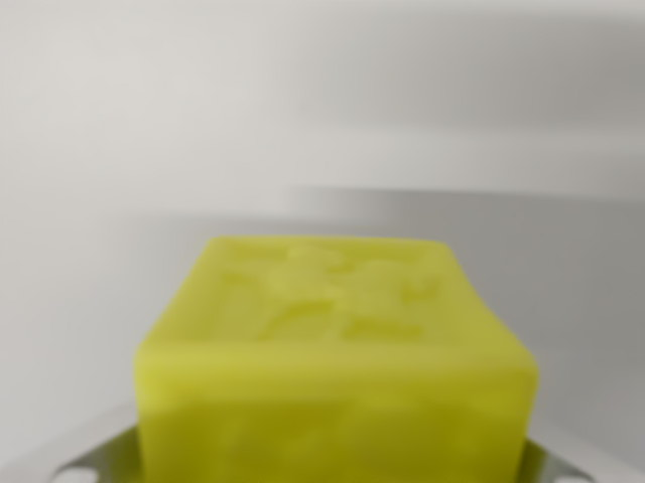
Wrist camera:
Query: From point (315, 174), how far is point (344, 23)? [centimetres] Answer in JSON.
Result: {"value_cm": 4.7}
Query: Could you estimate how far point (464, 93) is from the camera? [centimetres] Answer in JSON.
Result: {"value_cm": 16.1}
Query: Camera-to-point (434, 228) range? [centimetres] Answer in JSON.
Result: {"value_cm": 17.4}
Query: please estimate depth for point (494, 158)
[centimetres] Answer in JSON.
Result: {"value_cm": 16.7}
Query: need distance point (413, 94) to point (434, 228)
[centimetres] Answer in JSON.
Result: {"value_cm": 4.5}
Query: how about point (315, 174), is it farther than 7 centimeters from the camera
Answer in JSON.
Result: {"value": true}
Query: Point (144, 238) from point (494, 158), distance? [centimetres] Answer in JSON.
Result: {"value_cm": 12.1}
